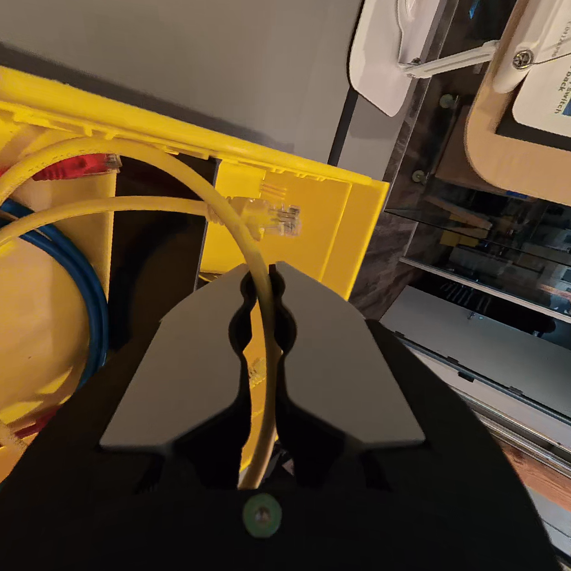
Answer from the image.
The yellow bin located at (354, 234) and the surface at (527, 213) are 442.5 cm apart.
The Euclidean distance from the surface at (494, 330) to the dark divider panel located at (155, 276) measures 486.0 cm.
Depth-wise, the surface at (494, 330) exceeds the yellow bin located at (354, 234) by 397.2 cm.
